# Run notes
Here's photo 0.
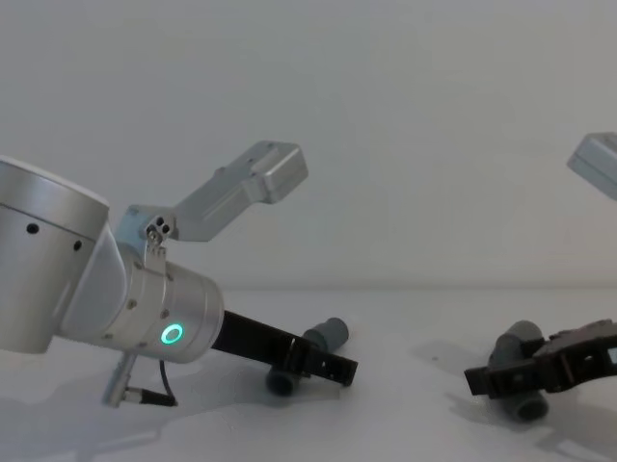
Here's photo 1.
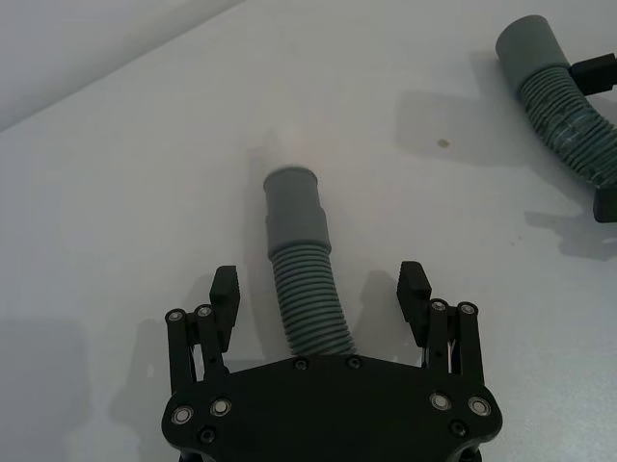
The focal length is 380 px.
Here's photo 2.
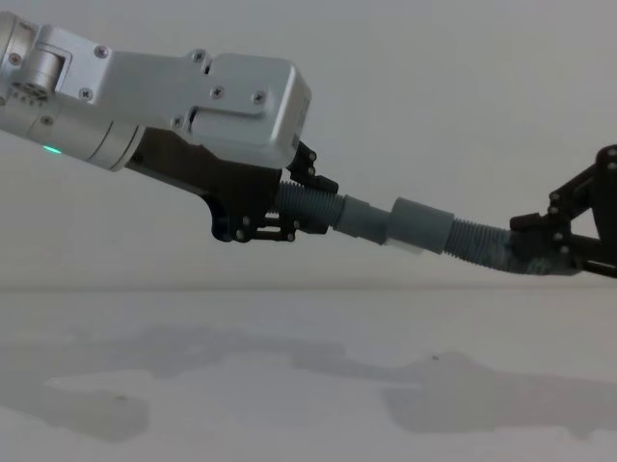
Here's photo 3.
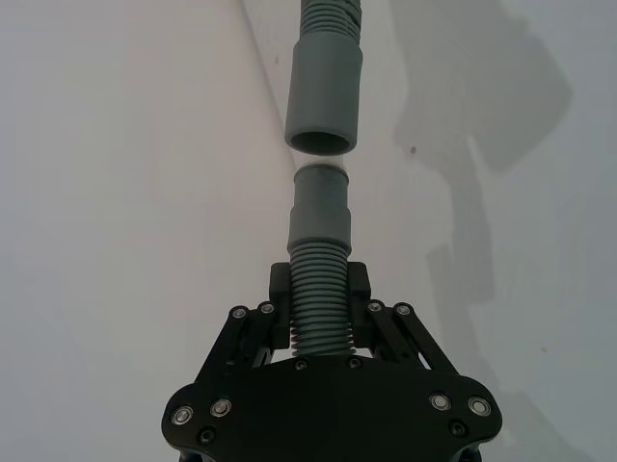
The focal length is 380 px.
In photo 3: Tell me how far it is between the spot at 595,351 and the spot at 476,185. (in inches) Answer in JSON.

{"result_in": 3.6}

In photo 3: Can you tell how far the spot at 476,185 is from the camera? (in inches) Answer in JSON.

{"result_in": 7.9}

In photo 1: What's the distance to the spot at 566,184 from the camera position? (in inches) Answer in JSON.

{"result_in": 6.7}

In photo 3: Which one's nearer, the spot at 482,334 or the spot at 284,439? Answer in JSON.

{"result": "spot at 284,439"}

